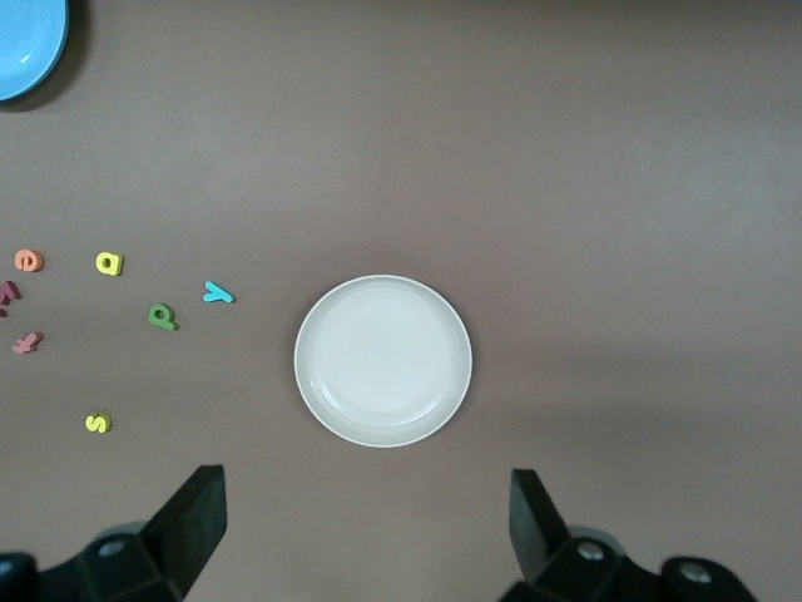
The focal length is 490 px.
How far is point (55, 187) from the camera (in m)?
0.546
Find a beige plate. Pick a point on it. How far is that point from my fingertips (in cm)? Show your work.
Where the fingertips would meet: pixel (372, 479), depth: about 16.4 cm
Beige plate: pixel (384, 359), depth: about 56.0 cm
Ahead = object depth - fingertip depth = 56.0 - 16.4 = 39.6 cm
Right of the fingertips: about -1.2 cm
Down from the fingertips: about 0.5 cm
Distance = sqrt(ahead^2 + right^2 + down^2) = sqrt(39.6^2 + (-1.2)^2 + 0.5^2) = 39.6 cm
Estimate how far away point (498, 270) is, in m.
0.547
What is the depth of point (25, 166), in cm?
54.3
